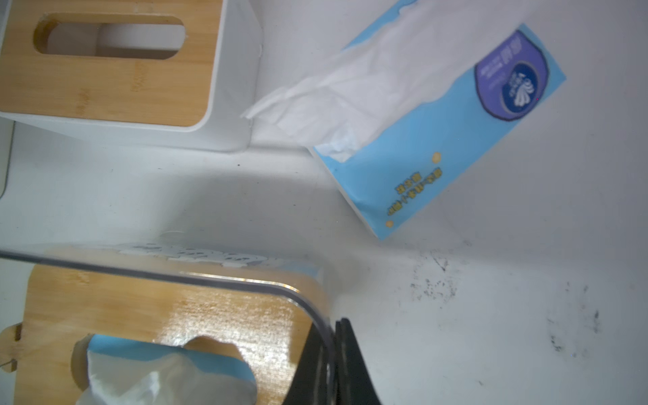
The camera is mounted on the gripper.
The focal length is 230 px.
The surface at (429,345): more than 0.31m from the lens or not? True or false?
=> false
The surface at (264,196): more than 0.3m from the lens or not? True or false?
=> false
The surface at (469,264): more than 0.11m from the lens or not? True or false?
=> true
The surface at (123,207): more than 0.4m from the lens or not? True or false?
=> false
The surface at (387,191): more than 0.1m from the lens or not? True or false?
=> true
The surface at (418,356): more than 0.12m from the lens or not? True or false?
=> true
